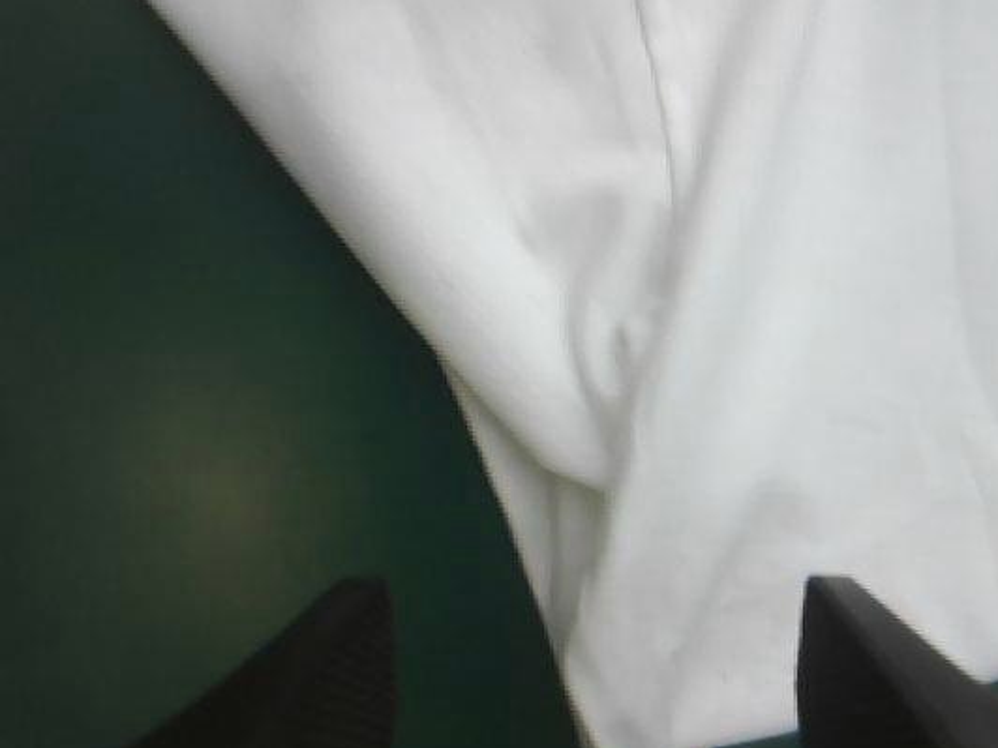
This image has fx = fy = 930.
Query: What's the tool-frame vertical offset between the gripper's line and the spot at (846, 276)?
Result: Up: 0.6 inches
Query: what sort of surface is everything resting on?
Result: it's a smooth, dark green surface with a faint glow of reflected light.
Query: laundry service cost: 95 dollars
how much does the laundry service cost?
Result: the laundry service costs 95 dollars.
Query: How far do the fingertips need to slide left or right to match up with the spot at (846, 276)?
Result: Right: 2.6 inches
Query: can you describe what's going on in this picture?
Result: a piece of white cloth lies loosely folded and wrinkled on a dark green surface, filling much of the right side of the view. two dark gripper fingers poke in from the bottom edge.
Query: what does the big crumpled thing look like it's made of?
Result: soft fabric
